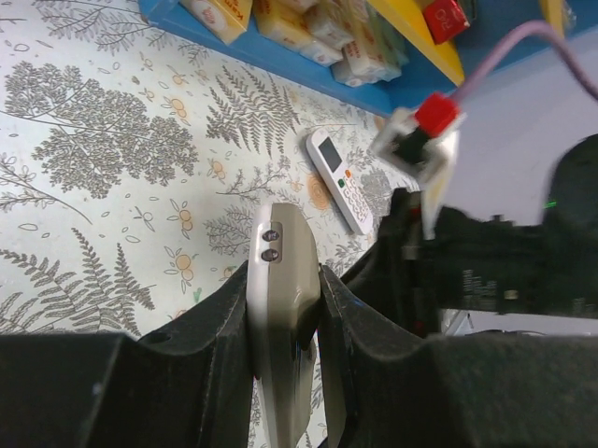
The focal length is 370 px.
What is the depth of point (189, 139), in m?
0.30
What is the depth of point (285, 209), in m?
0.12
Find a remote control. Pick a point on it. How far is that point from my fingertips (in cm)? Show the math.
Where the fingertips would meet: pixel (288, 271), depth ≈ 14.9 cm
Remote control: pixel (333, 168), depth ≈ 43.6 cm
Ahead = object depth − fingertip depth = 43.6 − 14.9 = 28.7 cm
Right of the fingertips ≈ 5.1 cm
Down from the fingertips ≈ -8.8 cm
Straight-line distance = √(ahead² + right² + down²) = √(28.7² + 5.1² + (-8.8)²) = 30.4 cm
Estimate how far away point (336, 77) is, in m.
0.52
